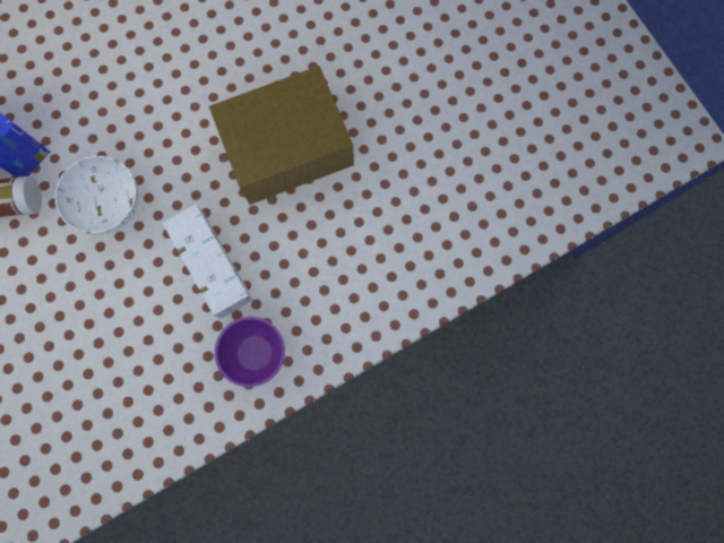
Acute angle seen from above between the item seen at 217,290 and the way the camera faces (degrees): 31°
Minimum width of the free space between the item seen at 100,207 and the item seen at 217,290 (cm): 4.6 cm
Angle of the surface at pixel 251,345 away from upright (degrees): 90°
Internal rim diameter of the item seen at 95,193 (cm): 11.2 cm
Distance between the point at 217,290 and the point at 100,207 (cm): 23.8 cm
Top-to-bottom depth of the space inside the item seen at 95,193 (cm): 4.9 cm
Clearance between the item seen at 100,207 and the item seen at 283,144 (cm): 14.0 cm
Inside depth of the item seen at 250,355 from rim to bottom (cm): 4.3 cm
